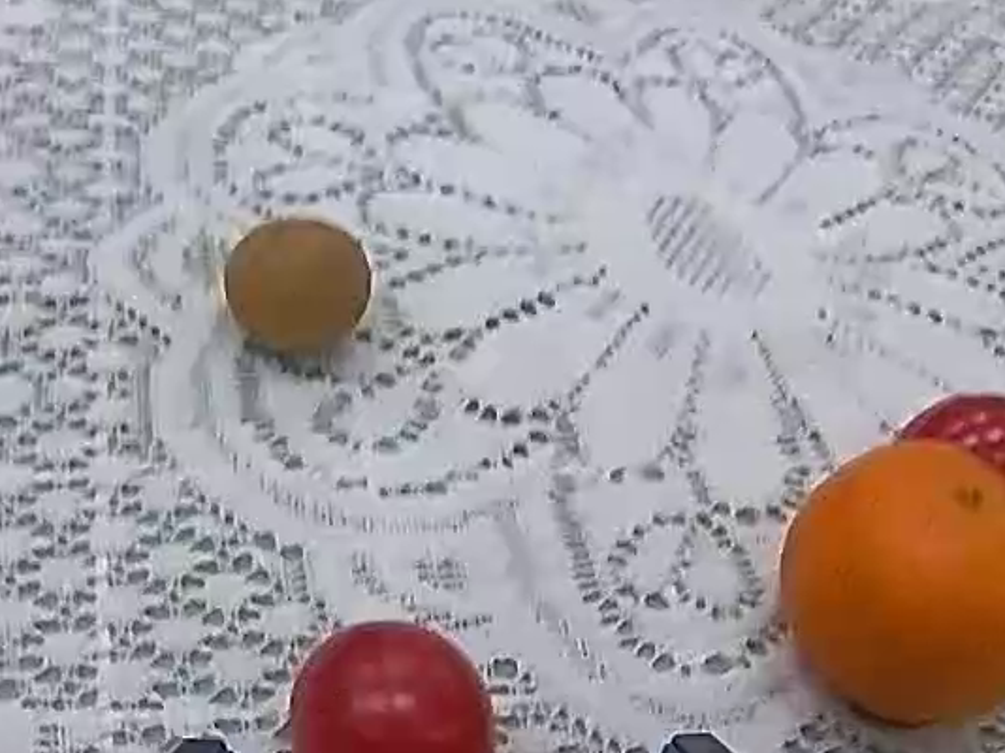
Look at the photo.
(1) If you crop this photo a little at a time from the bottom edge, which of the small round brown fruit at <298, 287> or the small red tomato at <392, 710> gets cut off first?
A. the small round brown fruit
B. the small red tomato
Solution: B
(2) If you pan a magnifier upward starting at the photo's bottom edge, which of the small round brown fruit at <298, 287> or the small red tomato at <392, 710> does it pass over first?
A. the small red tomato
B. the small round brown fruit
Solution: A
